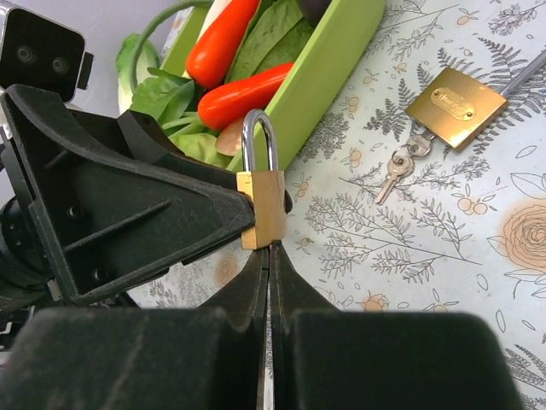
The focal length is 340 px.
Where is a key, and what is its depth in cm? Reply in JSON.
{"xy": [401, 166], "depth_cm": 27.3}
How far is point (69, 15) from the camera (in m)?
0.648
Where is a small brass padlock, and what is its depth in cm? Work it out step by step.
Pixel: (262, 187)
Opposite edges: (255, 109), (265, 246)
Size in the image = √((265 - 255)² + (246 - 109)²) = 137 px
Real size ≈ 5.6 cm
Depth = focal length · real size / size in the image = 340 · 5.6 / 137 = 13.9 cm
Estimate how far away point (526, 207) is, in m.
0.211
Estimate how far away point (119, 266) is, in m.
0.146
